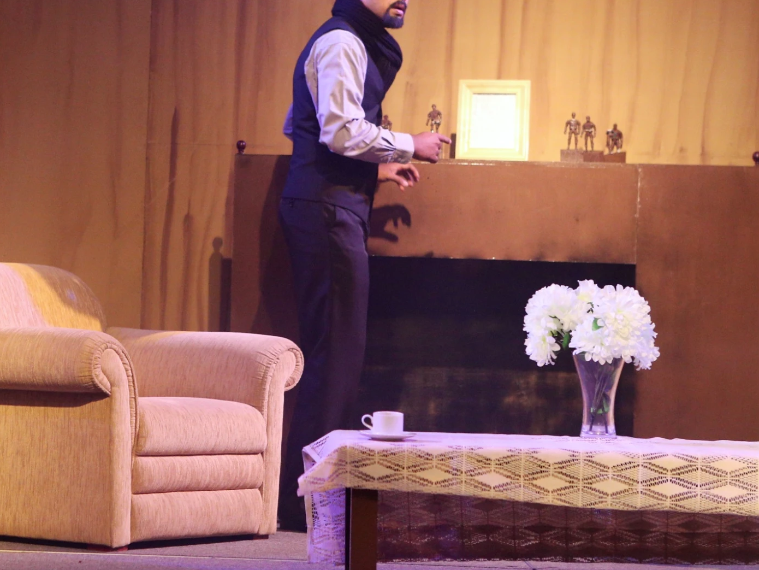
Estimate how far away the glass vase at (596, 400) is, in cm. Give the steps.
Endpoints: (583, 354), (585, 437)
True span: about 19.4 cm
Span in the image = sqrt((585 - 583)^2 + (437 - 354)^2) = 83 px
Focal length: about 1320 px
Distance = focal length * true span / span in the image = 1320 * 19.4 / 83 = 308.5 cm
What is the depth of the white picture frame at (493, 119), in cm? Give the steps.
Endpoints: (493, 80), (493, 160)
True span: about 29.8 cm
Span in the image = 160 - 80 = 80 px
Distance = focal length * true span / span in the image = 1320 * 29.8 / 80 = 491.7 cm
